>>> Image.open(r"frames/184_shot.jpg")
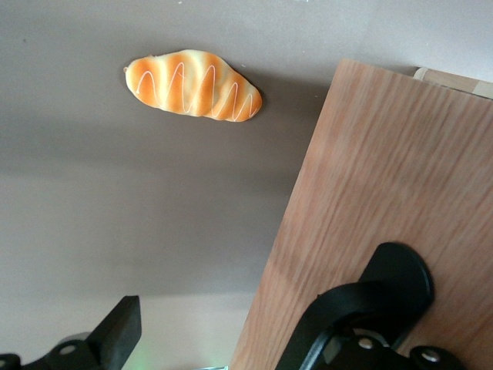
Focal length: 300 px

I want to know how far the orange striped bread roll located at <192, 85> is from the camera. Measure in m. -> Judging by eye, the orange striped bread roll located at <192, 85> is 0.275 meters from the camera.
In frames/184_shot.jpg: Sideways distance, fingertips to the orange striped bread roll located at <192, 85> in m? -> The side offset from the fingertips to the orange striped bread roll located at <192, 85> works out to 0.039 meters to the left.
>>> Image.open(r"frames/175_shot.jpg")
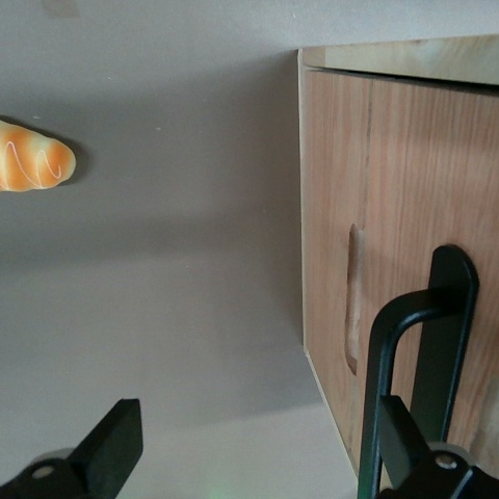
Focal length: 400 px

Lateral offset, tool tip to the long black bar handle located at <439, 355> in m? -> Laterally, the long black bar handle located at <439, 355> lies away from the gripper tips by 0.079 meters to the right.
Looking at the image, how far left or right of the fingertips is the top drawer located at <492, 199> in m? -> The off-center distance of the top drawer located at <492, 199> from the gripper centerline is 0.082 meters to the right.
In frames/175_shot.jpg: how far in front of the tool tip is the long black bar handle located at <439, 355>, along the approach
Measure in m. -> Along where the gripper points, the separation between its tips and the long black bar handle located at <439, 355> is 0.014 meters.
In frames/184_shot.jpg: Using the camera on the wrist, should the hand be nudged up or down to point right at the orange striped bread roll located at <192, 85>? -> In the camera picture, the vertical way to aim at the orange striped bread roll located at <192, 85> is up.
